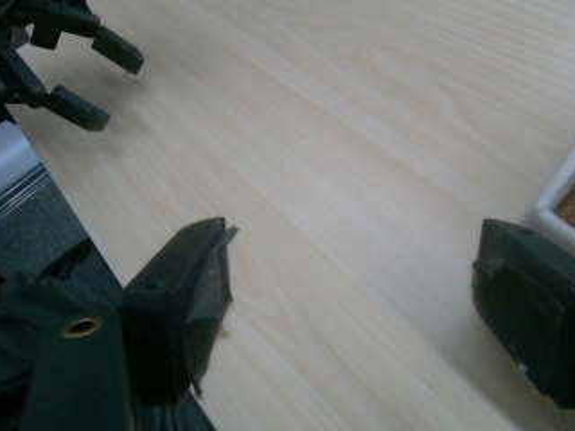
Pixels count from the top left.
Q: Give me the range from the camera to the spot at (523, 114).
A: Depth: 251 millimetres.
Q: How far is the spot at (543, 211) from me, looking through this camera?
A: 108 millimetres from the camera.
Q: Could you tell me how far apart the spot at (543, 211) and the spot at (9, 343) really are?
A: That's roughly 406 millimetres.
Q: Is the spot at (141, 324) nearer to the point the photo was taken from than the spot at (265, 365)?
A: yes
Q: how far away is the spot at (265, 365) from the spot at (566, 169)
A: The distance is about 175 millimetres.
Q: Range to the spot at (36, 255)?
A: Somewhere near 1160 millimetres.
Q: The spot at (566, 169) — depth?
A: 124 millimetres or so.
